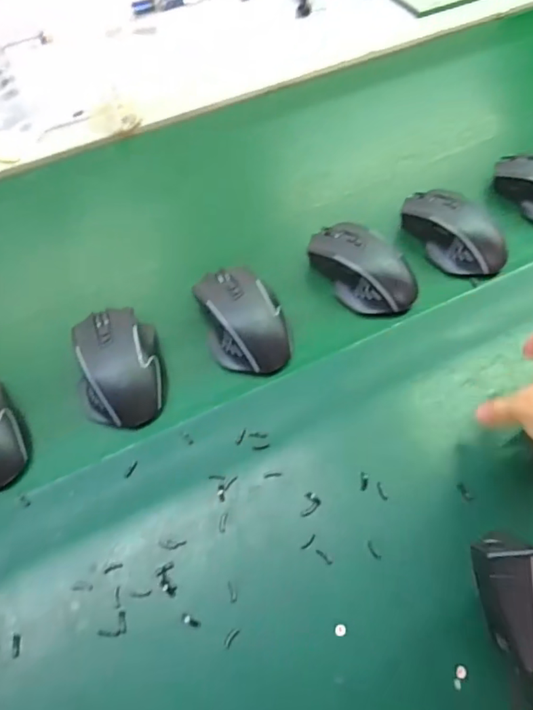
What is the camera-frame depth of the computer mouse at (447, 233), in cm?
52.6
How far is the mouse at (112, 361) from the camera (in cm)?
44.7
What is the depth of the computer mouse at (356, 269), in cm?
50.3
